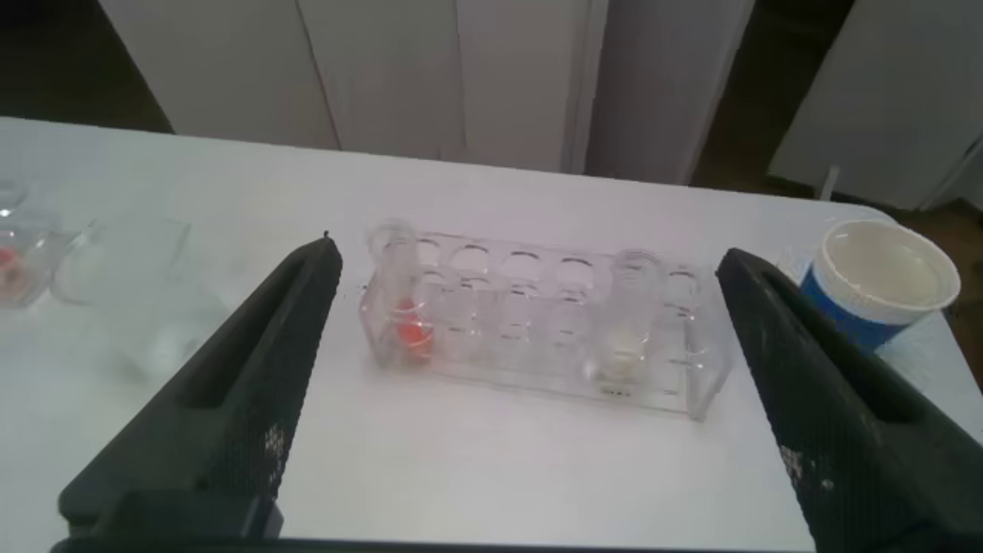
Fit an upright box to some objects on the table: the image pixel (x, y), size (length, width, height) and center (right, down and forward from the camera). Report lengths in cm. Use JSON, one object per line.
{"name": "clear plastic tube rack", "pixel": [628, 327], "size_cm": [24.0, 7.7, 8.7], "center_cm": [3.6, 2.6, 34.9]}
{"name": "clear glass beaker", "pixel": [134, 275], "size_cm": [19.7, 10.7, 4.2], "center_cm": [-28.3, -0.3, 40.5]}

